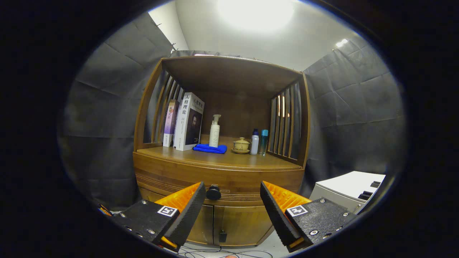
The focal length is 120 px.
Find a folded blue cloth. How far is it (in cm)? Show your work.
Location: (210, 148)
Endpoints: (193, 147), (226, 149)
Size in the image = sqrt((226 - 193)**2 + (149 - 147)**2) = 33 px
Actual size ~ 14.5 cm
Distance = focal length * actual size / size in the image = 120 * 14.5 / 33 = 52.7 cm
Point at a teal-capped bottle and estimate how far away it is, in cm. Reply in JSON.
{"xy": [264, 142], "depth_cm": 56.6}
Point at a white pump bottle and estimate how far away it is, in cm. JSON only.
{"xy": [214, 130], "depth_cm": 54.0}
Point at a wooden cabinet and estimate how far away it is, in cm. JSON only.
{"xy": [218, 172], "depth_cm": 27.9}
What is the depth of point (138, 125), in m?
0.275
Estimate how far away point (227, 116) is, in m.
0.655
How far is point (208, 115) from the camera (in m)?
0.644
